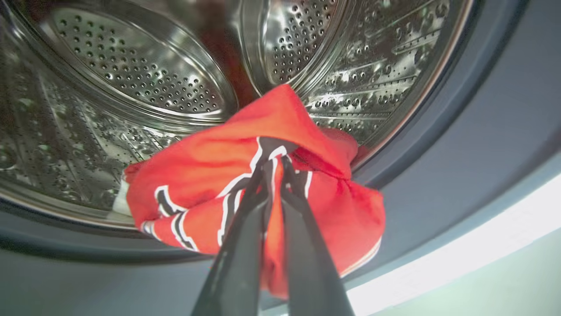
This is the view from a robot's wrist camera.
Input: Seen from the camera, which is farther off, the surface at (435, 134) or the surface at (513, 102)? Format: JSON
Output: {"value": "surface at (435, 134)"}
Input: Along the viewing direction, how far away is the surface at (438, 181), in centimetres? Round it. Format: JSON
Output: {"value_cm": 15}
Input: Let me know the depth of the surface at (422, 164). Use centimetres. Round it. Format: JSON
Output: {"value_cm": 17}
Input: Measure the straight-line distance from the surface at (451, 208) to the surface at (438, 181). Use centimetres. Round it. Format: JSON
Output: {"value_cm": 2}
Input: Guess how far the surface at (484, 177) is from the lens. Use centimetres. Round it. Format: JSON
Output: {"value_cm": 13}
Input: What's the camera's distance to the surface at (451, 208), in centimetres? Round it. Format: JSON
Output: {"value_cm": 14}
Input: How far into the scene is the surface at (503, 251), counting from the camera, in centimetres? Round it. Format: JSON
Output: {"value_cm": 17}
